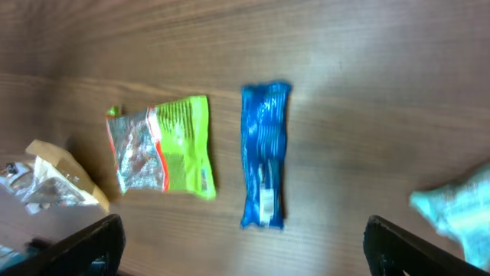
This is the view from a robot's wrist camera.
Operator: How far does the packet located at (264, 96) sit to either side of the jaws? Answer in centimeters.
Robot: For the packet located at (264, 96): 2.4 cm to the right.
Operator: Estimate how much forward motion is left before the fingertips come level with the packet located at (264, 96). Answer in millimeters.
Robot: The packet located at (264, 96): 214 mm.
